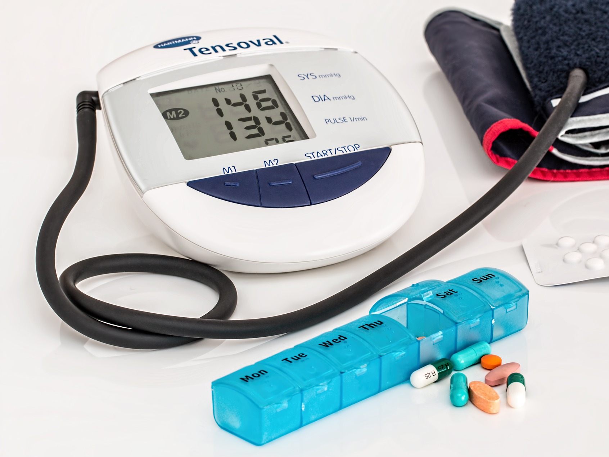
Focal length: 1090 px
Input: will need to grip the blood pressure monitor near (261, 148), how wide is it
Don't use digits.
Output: fourteen centimetres
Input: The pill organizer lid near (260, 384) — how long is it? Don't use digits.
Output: three centimetres
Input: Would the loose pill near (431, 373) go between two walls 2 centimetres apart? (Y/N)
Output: Y
